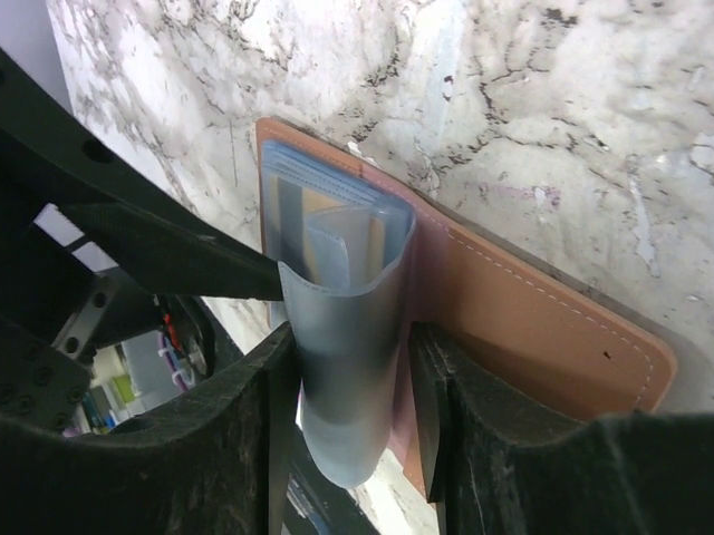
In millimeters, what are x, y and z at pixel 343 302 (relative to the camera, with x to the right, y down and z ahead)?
(-3, 9, 125)

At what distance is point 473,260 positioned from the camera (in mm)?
126

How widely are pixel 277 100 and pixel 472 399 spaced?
0.14m

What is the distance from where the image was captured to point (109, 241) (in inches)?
6.68

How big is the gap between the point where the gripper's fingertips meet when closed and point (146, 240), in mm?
77

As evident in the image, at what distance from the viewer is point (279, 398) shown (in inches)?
4.77

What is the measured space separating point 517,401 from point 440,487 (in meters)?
0.04

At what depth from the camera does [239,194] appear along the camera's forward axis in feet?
0.79

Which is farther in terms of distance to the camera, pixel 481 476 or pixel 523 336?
pixel 523 336

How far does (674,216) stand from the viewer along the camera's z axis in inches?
3.34

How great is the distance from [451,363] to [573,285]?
0.03 m

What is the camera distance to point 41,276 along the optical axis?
0.18m

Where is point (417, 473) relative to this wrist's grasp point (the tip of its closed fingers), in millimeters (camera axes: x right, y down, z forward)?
(23, 59, 32)

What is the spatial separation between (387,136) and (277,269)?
57mm

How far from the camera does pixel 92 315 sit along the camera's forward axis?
18.7cm

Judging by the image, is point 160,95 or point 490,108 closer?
point 490,108

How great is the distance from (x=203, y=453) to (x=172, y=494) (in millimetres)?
10

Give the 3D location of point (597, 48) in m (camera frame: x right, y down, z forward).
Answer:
(0.045, -0.041, 0.087)

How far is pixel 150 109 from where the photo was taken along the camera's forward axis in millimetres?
316

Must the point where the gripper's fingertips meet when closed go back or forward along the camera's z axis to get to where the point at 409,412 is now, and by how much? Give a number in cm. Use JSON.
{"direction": "forward", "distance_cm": 2.6}

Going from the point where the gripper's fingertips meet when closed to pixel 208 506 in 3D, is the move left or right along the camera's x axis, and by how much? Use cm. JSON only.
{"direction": "left", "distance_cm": 2.2}

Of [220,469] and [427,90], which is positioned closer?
[220,469]

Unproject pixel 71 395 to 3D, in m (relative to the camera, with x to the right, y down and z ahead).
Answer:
(-0.099, 0.045, 0.172)

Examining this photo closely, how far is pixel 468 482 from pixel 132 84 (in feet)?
1.12

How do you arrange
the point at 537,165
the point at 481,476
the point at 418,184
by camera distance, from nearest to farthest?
the point at 481,476, the point at 537,165, the point at 418,184

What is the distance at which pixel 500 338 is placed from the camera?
128 millimetres

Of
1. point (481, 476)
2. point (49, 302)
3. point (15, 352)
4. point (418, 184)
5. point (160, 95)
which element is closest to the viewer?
point (481, 476)
